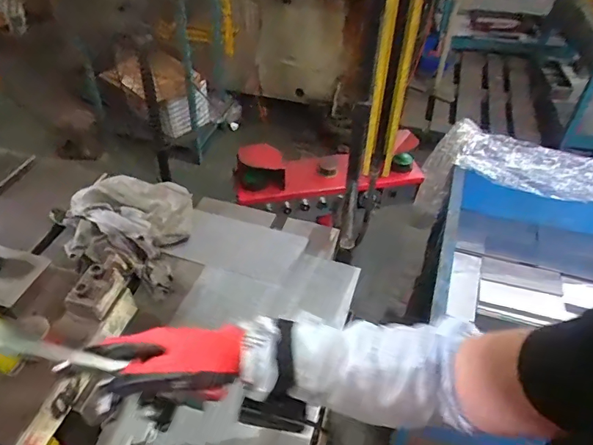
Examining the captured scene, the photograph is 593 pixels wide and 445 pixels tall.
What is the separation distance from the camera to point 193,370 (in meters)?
0.399

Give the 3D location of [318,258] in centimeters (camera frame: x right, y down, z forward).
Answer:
(3.9, 6.5, 81.5)

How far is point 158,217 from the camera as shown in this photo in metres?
0.837

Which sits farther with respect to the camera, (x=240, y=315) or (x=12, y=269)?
(x=240, y=315)

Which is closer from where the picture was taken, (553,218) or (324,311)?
(324,311)

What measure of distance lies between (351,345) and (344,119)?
8.062ft

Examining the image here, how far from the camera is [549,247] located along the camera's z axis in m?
1.691

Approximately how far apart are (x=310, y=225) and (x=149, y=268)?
30.8 cm

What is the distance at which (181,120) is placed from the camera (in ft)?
7.921

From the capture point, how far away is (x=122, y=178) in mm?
883

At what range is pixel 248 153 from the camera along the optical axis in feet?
4.326

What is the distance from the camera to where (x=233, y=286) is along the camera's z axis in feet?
2.522

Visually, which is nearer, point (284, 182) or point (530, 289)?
point (284, 182)

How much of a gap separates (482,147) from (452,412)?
4.596 feet

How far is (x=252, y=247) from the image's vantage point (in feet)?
2.719

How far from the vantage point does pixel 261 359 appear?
1.346ft

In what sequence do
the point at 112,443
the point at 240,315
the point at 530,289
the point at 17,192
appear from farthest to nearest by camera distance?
the point at 530,289
the point at 17,192
the point at 240,315
the point at 112,443

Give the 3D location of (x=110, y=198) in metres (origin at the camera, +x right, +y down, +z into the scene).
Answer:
(-0.341, -0.044, 0.838)

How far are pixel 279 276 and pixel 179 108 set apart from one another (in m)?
1.805

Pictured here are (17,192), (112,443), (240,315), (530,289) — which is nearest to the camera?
(112,443)

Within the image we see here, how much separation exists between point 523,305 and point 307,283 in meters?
1.073

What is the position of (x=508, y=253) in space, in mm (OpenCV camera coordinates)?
(763, 112, 1643)

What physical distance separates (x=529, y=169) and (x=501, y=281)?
0.408m
